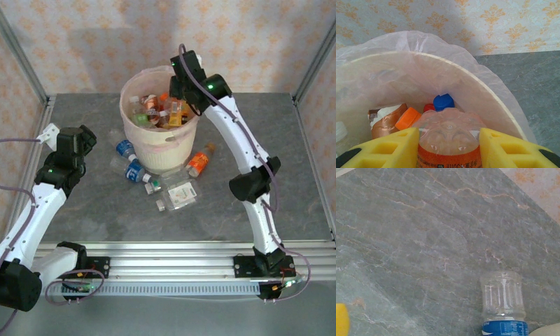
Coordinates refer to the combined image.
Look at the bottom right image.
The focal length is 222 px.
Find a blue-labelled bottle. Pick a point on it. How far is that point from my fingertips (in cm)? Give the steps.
Where the fingertips would meet: at (455, 309), depth ≈ 9.4 cm
Blue-labelled bottle: at (503, 319), depth ≈ 29.6 cm
Forward = object depth - fingertip depth = 29.6 - 9.4 = 20.2 cm
Right of the fingertips ≈ 6.7 cm
Down from the fingertips ≈ 9.0 cm
Straight-line distance = √(forward² + right² + down²) = √(20.2² + 6.7² + 9.0²) = 23.1 cm
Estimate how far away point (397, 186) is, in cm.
39.5
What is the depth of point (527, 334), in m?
0.297
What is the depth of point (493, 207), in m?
0.474
